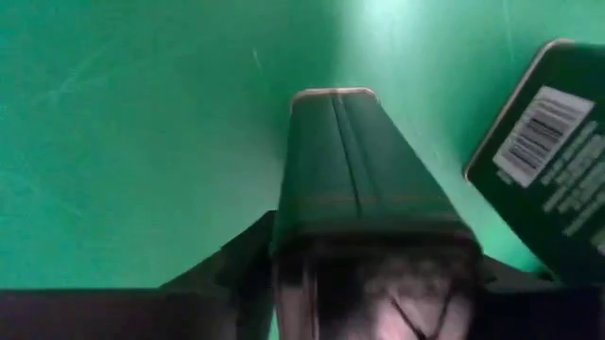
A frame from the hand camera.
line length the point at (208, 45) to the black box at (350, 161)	0.070 meters.
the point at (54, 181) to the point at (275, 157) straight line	0.099 meters.
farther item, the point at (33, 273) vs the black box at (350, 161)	The point at (33, 273).
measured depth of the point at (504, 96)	0.116 meters.
